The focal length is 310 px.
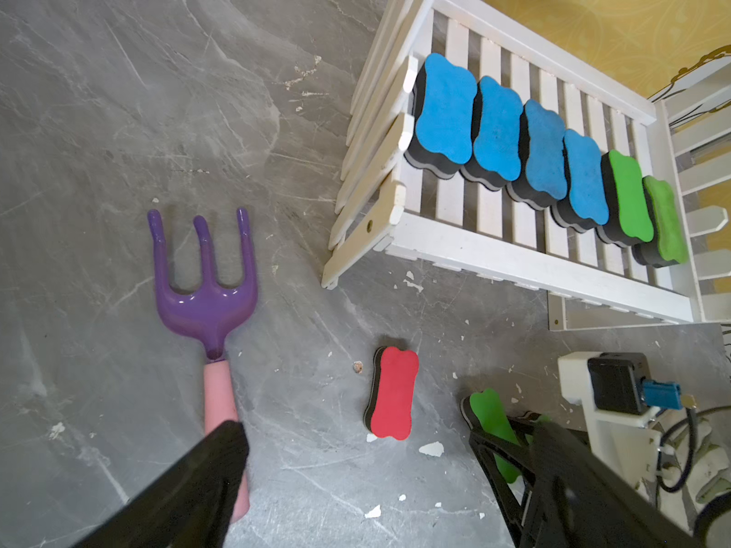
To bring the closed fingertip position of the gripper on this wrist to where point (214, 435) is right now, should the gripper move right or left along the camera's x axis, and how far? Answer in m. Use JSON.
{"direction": "left", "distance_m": 0.049}

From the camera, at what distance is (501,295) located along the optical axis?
0.36 meters

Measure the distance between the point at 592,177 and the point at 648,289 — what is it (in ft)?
0.31

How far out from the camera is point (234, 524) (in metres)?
0.24

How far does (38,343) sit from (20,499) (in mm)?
90

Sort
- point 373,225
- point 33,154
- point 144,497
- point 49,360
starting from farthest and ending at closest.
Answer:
1. point 33,154
2. point 49,360
3. point 373,225
4. point 144,497

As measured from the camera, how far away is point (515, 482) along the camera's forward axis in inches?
9.97

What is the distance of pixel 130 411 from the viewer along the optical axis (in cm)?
23.3

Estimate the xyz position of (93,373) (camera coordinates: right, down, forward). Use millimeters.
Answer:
(-191, 66, 231)

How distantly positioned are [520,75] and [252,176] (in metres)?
0.25

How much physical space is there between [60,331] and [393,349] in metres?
0.25

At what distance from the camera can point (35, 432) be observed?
216 mm

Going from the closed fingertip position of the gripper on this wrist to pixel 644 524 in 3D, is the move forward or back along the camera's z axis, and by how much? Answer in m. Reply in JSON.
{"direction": "back", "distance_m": 0.041}

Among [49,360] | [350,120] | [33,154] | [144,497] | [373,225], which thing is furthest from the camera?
[350,120]

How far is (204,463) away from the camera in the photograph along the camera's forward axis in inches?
3.23

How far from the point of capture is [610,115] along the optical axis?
0.28 metres

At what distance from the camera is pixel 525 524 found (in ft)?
0.69

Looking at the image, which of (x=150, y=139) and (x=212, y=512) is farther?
(x=150, y=139)

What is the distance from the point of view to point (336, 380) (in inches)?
10.95

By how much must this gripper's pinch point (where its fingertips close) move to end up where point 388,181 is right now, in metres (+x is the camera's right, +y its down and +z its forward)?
(0.007, -0.097, 0.073)

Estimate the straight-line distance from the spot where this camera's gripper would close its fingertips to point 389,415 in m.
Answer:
0.18

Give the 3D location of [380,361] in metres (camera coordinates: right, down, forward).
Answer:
(0.014, 0.073, 0.273)

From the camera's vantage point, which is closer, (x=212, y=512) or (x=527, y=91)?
(x=212, y=512)

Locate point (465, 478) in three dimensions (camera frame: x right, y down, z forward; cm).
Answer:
(9.8, 18.6, 29.7)

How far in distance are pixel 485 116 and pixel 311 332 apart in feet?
0.70

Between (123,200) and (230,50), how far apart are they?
176 mm

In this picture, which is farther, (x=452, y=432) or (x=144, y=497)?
(x=452, y=432)
